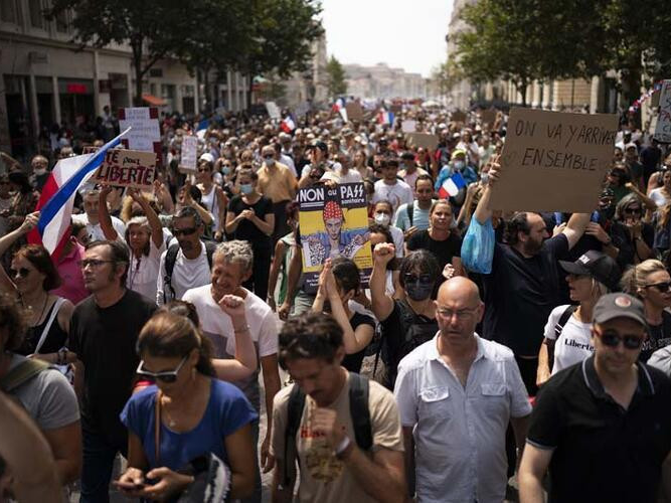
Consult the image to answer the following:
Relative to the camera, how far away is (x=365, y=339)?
4140 millimetres

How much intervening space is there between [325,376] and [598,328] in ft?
3.51

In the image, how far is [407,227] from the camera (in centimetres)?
775

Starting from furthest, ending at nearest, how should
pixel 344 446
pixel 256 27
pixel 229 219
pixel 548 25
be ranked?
pixel 256 27
pixel 548 25
pixel 229 219
pixel 344 446

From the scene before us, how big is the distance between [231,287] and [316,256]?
119 centimetres

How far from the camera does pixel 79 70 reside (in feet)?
113

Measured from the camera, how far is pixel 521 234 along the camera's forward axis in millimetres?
5139

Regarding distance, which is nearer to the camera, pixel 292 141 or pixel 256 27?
pixel 292 141

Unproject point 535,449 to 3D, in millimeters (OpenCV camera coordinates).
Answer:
(779, 770, 2901)

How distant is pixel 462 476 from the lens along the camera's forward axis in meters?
3.30

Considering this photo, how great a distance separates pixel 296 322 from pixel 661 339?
219cm

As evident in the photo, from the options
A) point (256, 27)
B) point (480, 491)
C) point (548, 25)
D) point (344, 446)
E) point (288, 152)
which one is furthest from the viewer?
point (256, 27)

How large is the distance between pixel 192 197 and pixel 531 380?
16.0ft

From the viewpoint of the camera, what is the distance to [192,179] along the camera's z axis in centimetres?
1267

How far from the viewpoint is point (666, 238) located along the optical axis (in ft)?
23.9

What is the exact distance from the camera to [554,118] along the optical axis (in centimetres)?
537

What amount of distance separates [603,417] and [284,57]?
5227cm

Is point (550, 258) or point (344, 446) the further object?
point (550, 258)

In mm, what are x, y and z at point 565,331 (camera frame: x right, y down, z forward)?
(1285, 446, 4154)

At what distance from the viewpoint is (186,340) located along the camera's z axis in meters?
2.85

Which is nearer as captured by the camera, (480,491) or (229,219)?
(480,491)

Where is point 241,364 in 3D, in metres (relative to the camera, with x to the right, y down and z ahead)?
(-0.48, 0.58, 3.82)

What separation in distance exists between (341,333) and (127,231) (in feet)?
11.8
